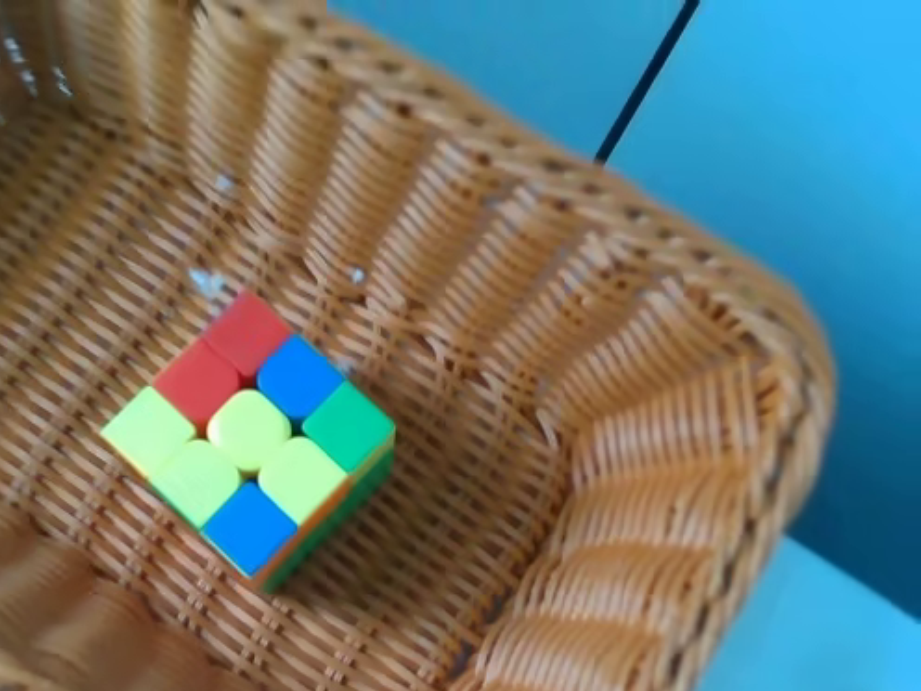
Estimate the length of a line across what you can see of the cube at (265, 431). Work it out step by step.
Physical span ~ 5.7 cm
Edge pixels: (183, 514), (331, 365)
Apparent span = sqrt((331 - 183)**2 + (514 - 365)**2) = 210 px
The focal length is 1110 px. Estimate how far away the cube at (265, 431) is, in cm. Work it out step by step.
Depth = focal length * physical span / apparent span = 1110 * 5.7 / 210 = 30.1 cm
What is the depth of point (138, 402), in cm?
30.4
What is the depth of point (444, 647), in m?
0.353
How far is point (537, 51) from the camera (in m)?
0.492
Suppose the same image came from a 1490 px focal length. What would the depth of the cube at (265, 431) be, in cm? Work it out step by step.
Depth = focal length * physical span / apparent span = 1490 * 5.7 / 210 = 40.4 cm
